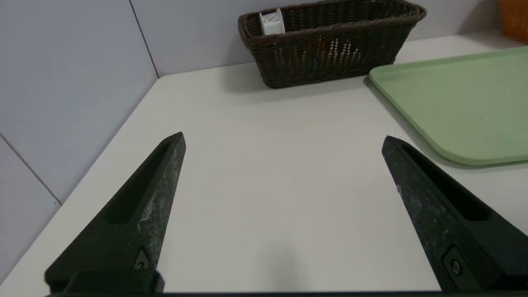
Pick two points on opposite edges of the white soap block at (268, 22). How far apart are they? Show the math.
True size ≈ 3.7 cm
Edge pixels: (261, 24), (282, 20)
Apparent size = √((282 - 261)² + (24 - 20)²) = 21 px
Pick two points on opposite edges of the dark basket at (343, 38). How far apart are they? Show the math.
True size ≈ 25.6 cm
Edge pixels: (251, 52), (413, 27)
Apparent size = √((413 - 251)² + (52 - 27)²) = 164 px
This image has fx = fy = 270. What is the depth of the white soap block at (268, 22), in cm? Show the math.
Depth = focal length · true size / apparent size = 270 · 3.7 / 21 = 47.6 cm
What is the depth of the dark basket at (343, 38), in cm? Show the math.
Depth = focal length · true size / apparent size = 270 · 25.6 / 164 = 42.1 cm
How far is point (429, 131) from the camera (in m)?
0.316
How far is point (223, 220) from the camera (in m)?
0.255
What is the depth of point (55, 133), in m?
0.312
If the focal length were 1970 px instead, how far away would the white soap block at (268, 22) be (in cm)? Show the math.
Depth = focal length · true size / apparent size = 1970 · 3.7 / 21 = 347.1 cm
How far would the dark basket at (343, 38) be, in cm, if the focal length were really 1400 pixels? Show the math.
Depth = focal length · true size / apparent size = 1400 · 25.6 / 164 = 218.5 cm
